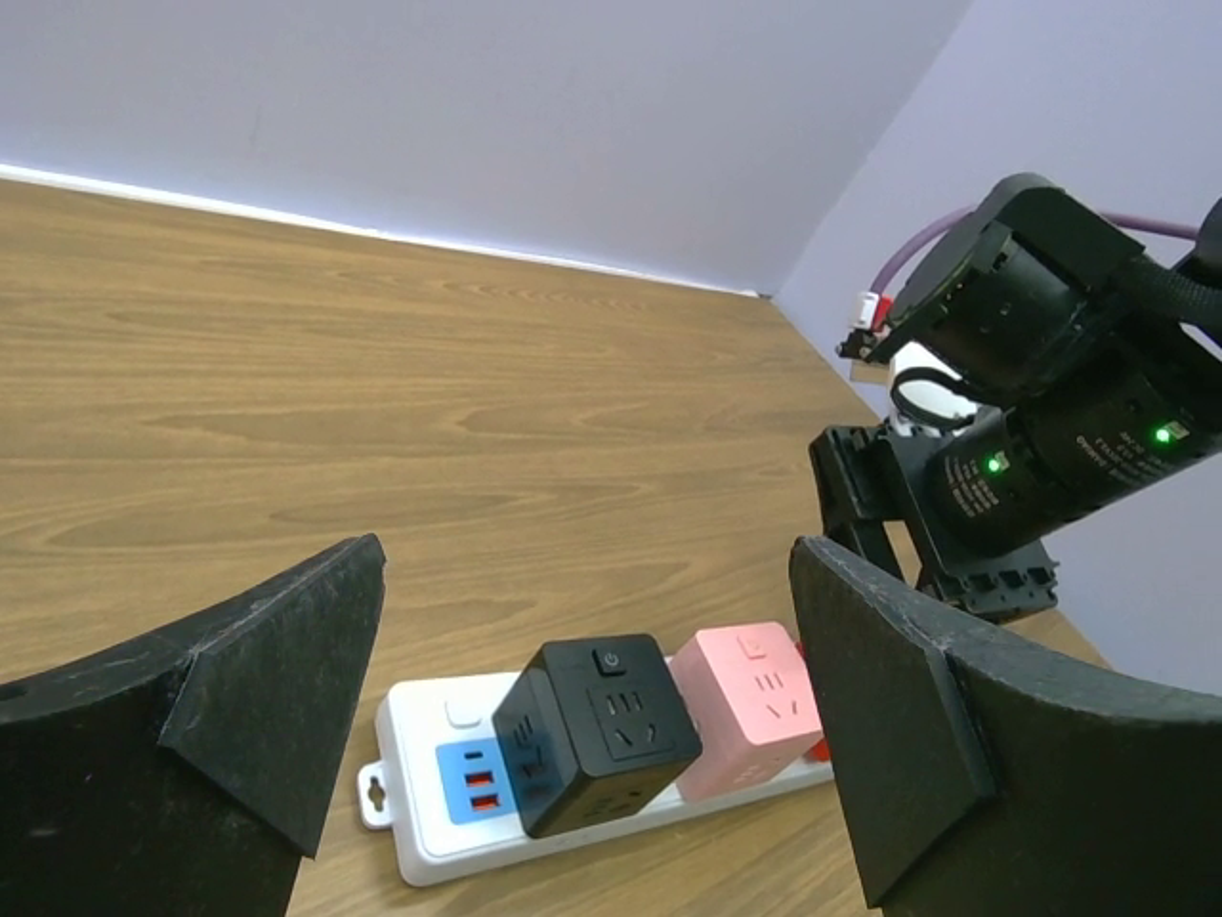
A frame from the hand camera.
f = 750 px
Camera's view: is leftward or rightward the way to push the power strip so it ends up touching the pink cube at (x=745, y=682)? Rightward
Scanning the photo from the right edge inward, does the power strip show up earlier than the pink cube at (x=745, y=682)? No
